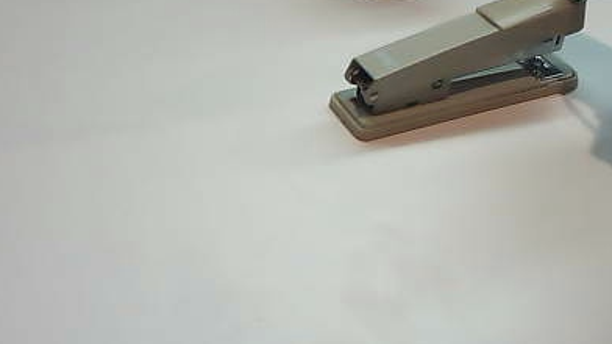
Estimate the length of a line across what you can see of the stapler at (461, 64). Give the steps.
Physical size ≈ 5.2 cm
Endpoints: (448, 23), (478, 112)
Size in the image = √((478 - 448)² + (112 - 23)²) = 94 px
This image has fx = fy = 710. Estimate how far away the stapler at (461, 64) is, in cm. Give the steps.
Distance = focal length · physical size / size in the image = 710 · 5.2 / 94 = 39.3 cm
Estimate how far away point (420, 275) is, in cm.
29.3
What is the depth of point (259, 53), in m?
0.406
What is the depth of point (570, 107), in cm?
41.7
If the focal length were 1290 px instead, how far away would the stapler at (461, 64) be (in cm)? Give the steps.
Distance = focal length · physical size / size in the image = 1290 · 5.2 / 94 = 71.4 cm
